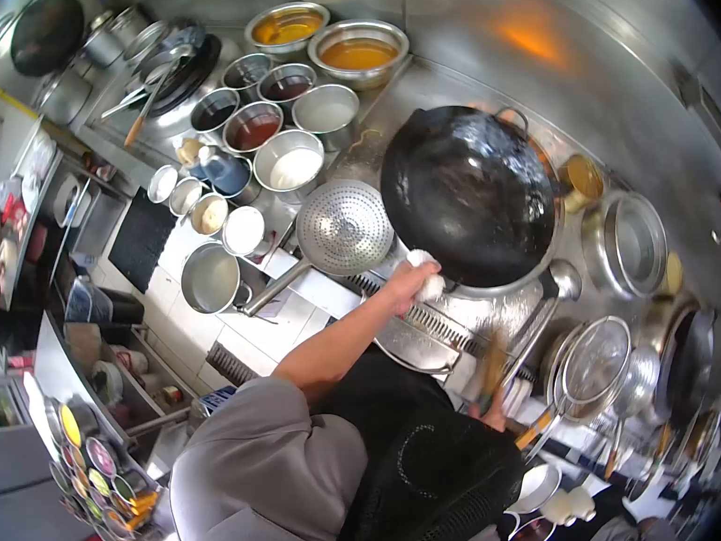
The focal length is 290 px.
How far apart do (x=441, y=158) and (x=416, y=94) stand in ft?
1.320

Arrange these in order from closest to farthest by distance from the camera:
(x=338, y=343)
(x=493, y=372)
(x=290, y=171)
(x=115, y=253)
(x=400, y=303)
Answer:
1. (x=338, y=343)
2. (x=400, y=303)
3. (x=493, y=372)
4. (x=290, y=171)
5. (x=115, y=253)

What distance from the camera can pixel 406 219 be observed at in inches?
23.24

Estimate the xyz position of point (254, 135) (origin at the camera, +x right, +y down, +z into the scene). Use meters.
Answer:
(-0.307, -0.401, 0.742)

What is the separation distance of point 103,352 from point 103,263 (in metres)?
1.201

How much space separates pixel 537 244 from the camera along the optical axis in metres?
0.619

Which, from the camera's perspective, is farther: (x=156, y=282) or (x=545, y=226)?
(x=156, y=282)

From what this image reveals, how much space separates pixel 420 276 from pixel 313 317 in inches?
44.56

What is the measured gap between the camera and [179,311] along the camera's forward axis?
63.16 inches

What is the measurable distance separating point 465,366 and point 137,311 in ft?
6.474

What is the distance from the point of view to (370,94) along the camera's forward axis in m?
0.766

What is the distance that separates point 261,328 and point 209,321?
36.1cm

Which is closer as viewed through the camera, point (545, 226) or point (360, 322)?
point (360, 322)

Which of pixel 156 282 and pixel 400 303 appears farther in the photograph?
pixel 156 282

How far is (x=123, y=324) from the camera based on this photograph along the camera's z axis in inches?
52.30

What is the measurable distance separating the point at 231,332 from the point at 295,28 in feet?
5.189

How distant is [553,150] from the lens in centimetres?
78.0

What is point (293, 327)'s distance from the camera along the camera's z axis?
1519mm

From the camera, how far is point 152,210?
5.484 feet

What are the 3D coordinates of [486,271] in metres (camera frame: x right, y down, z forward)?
(0.293, 0.002, 0.626)

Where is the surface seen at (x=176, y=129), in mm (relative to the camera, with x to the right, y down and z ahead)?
(-757, -595, 919)

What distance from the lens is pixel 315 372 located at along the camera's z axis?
0.410 m

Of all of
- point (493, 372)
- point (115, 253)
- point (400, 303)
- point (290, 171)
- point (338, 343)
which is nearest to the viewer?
point (338, 343)
